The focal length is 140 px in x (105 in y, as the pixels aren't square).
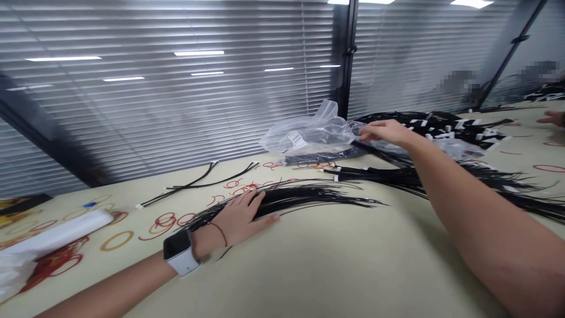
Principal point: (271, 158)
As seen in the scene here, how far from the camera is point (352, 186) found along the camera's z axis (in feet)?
1.04

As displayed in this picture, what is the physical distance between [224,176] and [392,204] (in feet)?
1.38

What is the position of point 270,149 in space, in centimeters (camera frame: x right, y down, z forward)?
(-0.3, -4.8, 55.7)

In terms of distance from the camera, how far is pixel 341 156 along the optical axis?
0.43 m

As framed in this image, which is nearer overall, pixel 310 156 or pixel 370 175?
pixel 370 175

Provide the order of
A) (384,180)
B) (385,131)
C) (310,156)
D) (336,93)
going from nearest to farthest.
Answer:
(385,131), (384,180), (310,156), (336,93)

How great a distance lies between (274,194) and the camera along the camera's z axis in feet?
1.04

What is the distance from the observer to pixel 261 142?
0.51m

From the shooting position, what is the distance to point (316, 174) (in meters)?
0.38

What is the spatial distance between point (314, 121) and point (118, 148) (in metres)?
0.70

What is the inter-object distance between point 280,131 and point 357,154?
0.28 meters

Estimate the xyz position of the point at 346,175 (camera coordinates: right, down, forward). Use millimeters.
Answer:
(190, 59, 354)

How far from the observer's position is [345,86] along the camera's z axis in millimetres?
572

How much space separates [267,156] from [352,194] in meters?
0.33

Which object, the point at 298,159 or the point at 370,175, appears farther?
the point at 298,159

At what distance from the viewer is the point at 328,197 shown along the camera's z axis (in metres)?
0.28

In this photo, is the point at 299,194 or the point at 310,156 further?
the point at 310,156

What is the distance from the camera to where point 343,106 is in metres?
0.63

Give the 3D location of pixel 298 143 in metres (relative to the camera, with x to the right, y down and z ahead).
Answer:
(0.087, -0.062, 0.452)

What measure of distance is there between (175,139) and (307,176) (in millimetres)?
534

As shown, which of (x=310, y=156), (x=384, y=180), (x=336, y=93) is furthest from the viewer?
(x=336, y=93)

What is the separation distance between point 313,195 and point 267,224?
0.12 m

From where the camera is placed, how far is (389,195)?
0.892 ft
